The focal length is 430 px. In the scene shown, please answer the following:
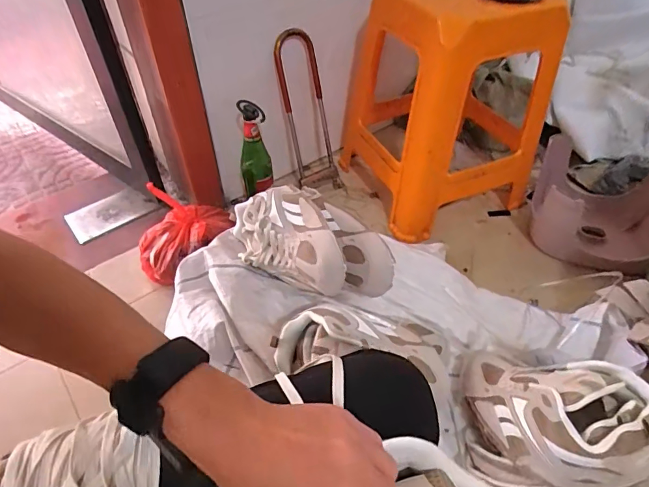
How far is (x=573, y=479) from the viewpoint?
1.580 feet

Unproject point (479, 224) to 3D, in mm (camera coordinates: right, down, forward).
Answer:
(383, -47, 1064)

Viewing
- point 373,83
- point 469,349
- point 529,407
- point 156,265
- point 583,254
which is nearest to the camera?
point 529,407

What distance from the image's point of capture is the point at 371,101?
1.184 metres

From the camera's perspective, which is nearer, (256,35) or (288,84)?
(256,35)

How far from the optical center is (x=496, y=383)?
61.3 cm

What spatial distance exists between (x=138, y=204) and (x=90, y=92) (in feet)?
1.498

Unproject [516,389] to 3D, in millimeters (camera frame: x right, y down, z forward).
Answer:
(250, 189, 562)

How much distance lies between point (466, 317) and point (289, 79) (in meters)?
0.700

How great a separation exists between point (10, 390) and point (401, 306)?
715 millimetres

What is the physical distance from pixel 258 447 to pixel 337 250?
43.1 centimetres

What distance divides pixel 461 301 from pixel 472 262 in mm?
292

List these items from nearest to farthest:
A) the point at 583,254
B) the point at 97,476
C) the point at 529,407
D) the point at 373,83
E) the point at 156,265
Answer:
the point at 97,476 < the point at 529,407 < the point at 156,265 < the point at 583,254 < the point at 373,83

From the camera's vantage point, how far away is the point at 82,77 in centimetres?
121.2

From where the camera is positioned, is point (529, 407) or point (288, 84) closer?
point (529, 407)

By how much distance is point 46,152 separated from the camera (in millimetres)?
1189

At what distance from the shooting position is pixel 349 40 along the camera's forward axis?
3.532ft

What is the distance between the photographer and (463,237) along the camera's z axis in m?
1.074

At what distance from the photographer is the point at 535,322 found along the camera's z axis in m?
0.812

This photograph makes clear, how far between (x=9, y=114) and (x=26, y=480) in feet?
4.390

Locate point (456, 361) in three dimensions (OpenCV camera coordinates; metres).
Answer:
(0.227, 0.202, 0.737)

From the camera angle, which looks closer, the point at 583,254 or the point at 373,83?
the point at 583,254

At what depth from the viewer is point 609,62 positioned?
45.59 inches
